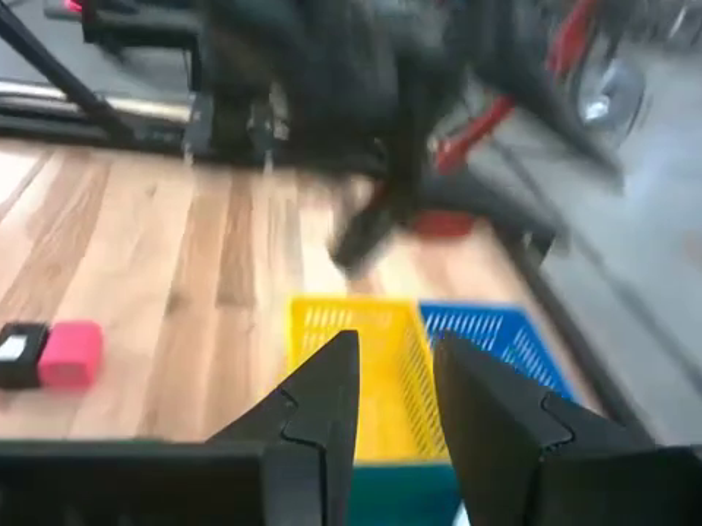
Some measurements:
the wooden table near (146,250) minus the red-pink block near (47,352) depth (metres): 0.156
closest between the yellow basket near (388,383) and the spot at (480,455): spot at (480,455)
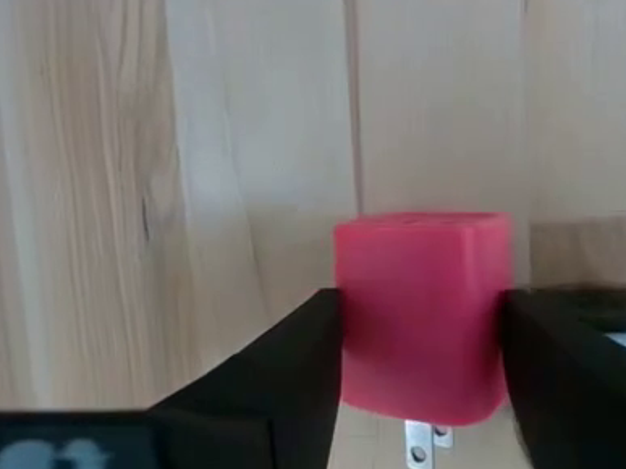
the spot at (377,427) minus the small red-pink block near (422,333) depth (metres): 0.028
